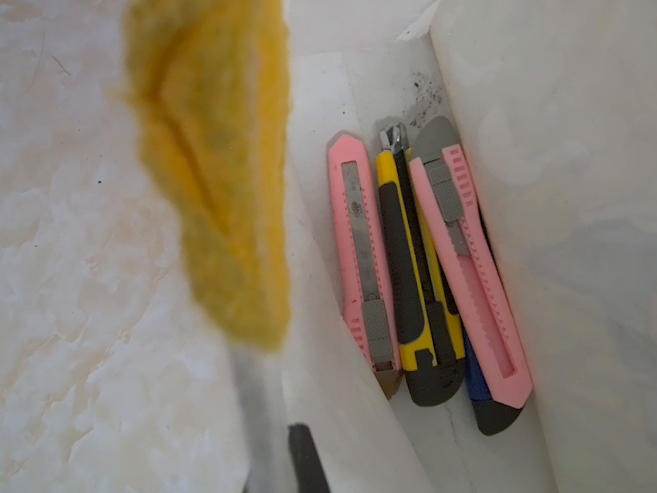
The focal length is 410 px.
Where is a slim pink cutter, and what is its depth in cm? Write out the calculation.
Location: (441, 174)
Edge pixels: (444, 272), (492, 258)
Span in the image = √((492 − 444)² + (272 − 258)²) = 50 px
Actual span ≈ 2.9 cm
Depth = focal length × actual span / span in the image = 410 × 2.9 / 50 = 23.8 cm
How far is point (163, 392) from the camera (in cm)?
26.6
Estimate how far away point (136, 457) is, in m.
0.263
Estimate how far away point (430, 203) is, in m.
0.247
